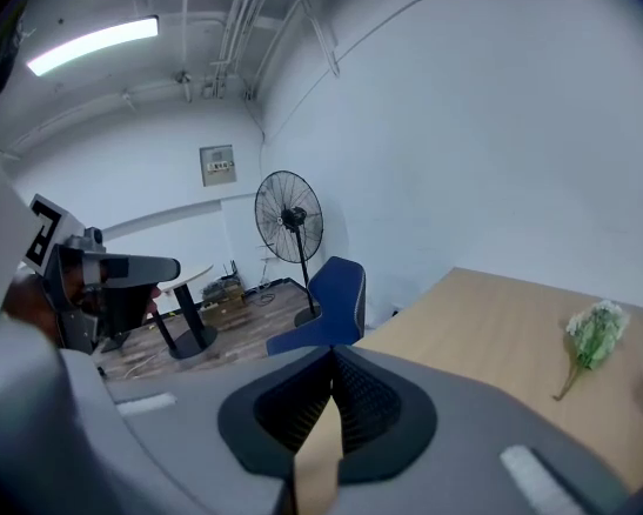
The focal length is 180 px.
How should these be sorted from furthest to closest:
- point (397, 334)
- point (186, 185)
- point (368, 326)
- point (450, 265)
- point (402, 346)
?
point (186, 185)
point (368, 326)
point (450, 265)
point (397, 334)
point (402, 346)

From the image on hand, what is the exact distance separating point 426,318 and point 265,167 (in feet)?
9.069

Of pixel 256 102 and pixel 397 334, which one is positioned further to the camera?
pixel 256 102

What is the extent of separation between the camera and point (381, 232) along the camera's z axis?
1062 millimetres

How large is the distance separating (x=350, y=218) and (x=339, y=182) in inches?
11.27

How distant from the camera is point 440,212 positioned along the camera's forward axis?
712mm

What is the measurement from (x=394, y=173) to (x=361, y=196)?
0.962 ft

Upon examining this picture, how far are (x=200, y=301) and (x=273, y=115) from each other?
2815mm

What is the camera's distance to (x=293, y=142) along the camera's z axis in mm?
1689

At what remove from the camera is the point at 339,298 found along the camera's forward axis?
0.835 m

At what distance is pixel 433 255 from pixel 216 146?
2948mm

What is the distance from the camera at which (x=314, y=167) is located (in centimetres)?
148.7

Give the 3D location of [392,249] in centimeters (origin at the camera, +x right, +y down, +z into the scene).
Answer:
(42.4, -4.7, 102.2)

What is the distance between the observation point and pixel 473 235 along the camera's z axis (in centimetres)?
60.6

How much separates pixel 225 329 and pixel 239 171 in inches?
85.26

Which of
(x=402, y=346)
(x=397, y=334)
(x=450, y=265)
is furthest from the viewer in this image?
(x=450, y=265)

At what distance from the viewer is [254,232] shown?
2.660m

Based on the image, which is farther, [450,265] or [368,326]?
[368,326]

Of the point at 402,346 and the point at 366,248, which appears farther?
the point at 366,248

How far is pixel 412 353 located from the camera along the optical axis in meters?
0.348

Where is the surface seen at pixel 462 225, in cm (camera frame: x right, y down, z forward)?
(60.9, -14.2, 63.7)

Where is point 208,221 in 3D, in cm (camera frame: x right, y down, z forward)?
(-162.7, -51.4, 232.8)

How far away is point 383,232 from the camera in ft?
3.420
